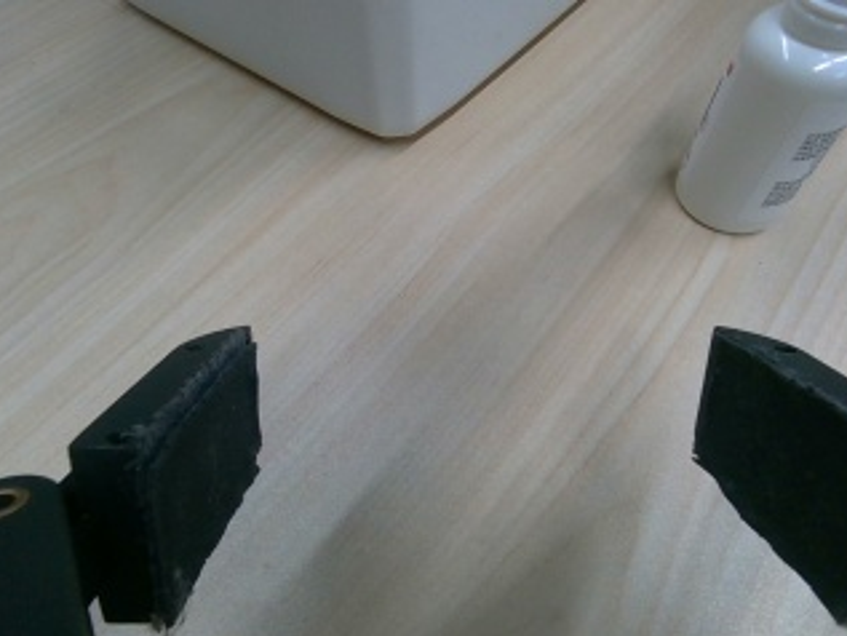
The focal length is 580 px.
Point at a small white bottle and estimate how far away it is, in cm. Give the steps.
Position in the image: (808, 68)
Opposite edges: (728, 71), (841, 133)
Size in pixels = √((841 - 728)² + (133 - 71)²) = 129 px
True size ≈ 2.9 cm
Distance from the camera = focal length · true size / size in pixels = 580 · 2.9 / 129 = 13.0 cm
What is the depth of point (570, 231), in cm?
16.9
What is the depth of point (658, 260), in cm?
16.3
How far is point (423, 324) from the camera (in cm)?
15.4
